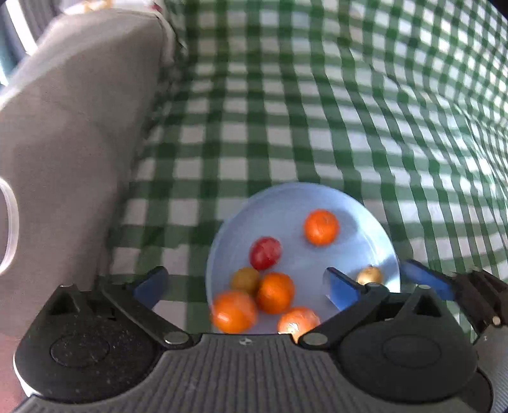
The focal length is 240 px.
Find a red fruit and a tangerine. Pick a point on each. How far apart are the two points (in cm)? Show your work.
Red fruit: pixel (265, 252), depth ≈ 21.2 cm
Tangerine: pixel (321, 227), depth ≈ 22.6 cm
Difference across the image ≈ 6.1 cm
Depth difference = 22.6 − 21.2 = 1.4 cm
Distance = √(difference across the image² + depth difference²) = √(6.1² + 1.4²) = 6.3 cm
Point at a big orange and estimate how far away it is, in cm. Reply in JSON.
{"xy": [234, 312], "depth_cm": 16.6}
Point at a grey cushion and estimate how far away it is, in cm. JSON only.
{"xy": [73, 133], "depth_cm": 15.5}
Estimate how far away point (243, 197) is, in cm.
26.3
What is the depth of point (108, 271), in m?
0.210
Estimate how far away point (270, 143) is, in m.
0.301
